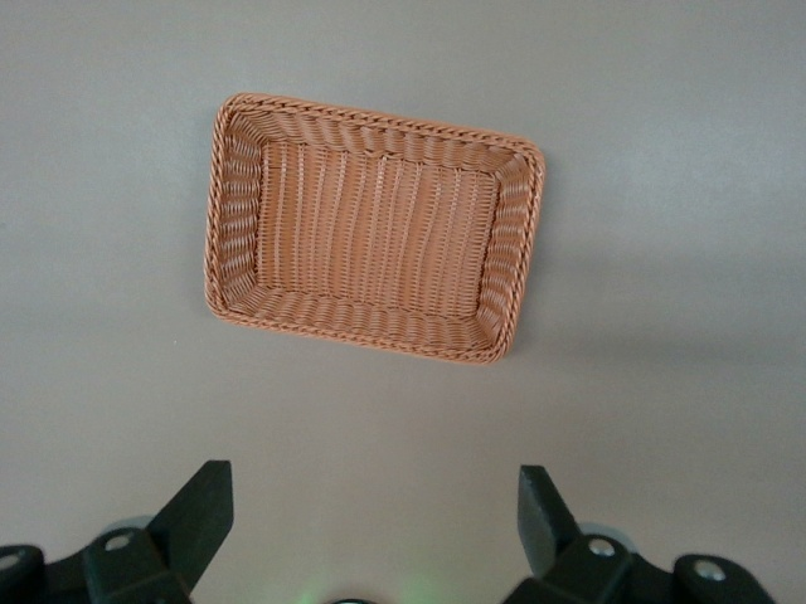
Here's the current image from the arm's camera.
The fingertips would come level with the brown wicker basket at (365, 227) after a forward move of 418 millimetres.
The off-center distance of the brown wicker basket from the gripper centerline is 38 millimetres to the left.
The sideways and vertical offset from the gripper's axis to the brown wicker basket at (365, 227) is 38 millimetres to the left and 120 millimetres up.
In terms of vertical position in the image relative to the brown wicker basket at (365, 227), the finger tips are further down.
